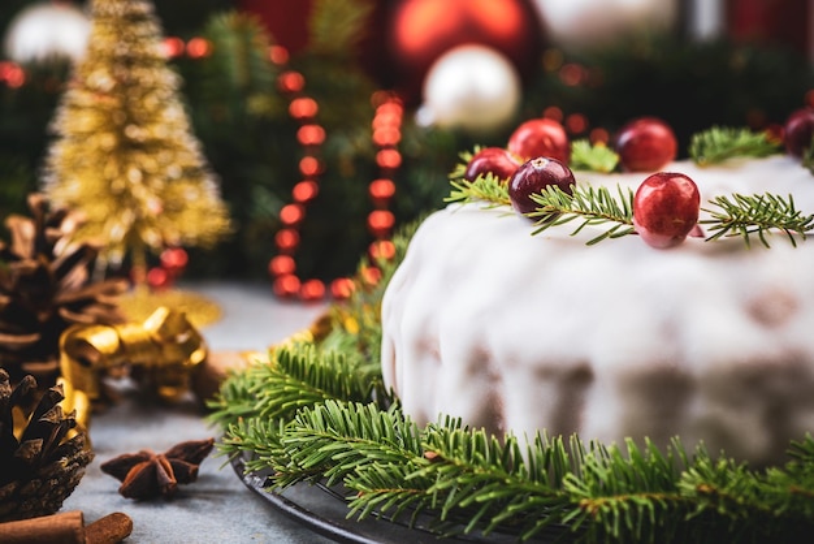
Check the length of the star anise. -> Around 28 millimeters long.
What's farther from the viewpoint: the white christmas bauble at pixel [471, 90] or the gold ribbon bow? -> The farther one is the white christmas bauble.
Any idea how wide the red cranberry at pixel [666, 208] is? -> Roughly 15 millimeters.
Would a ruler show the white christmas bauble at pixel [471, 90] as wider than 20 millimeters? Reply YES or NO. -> YES.
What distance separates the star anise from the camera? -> I'd estimate 385 millimeters.
